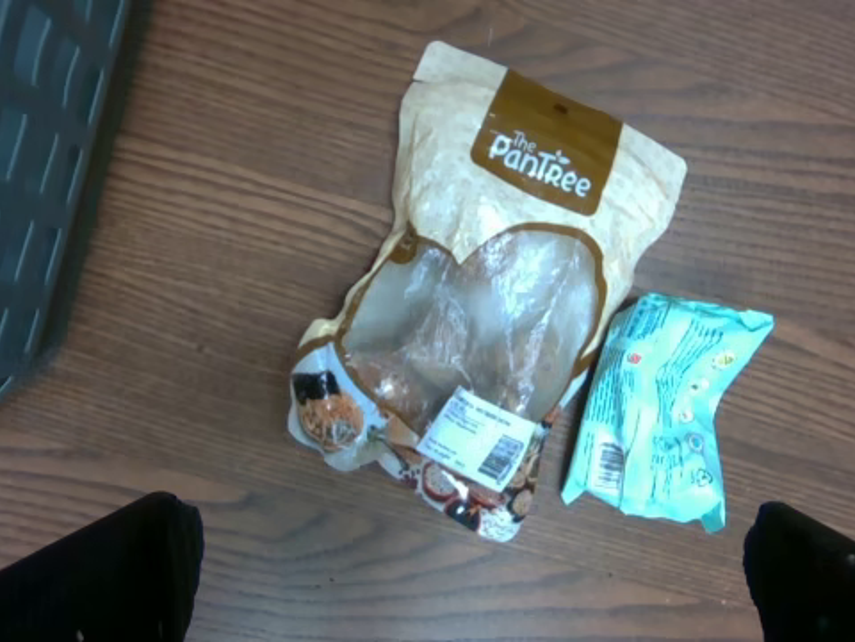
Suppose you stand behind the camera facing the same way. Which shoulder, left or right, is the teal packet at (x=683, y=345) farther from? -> left
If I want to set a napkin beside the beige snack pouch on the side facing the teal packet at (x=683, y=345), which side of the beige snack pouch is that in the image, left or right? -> right
